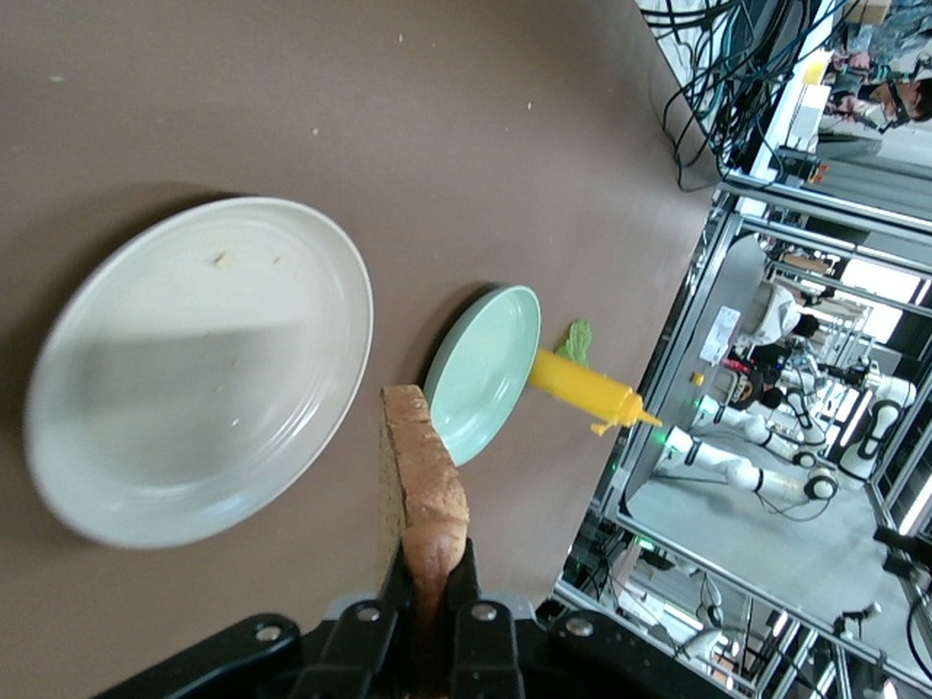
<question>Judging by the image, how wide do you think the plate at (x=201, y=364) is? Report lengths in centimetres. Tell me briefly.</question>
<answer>Roughly 19.1 cm.</answer>
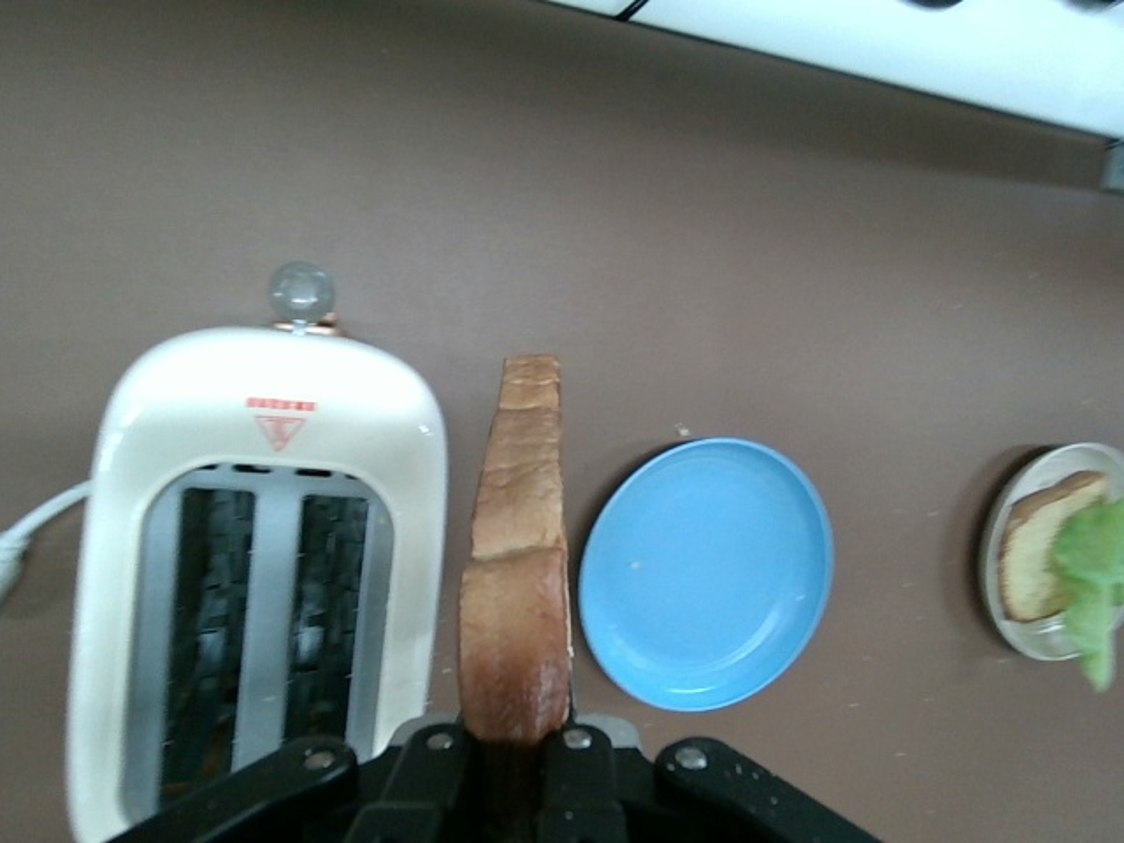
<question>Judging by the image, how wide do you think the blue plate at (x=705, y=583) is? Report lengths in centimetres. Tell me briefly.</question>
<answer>Roughly 19.7 cm.</answer>
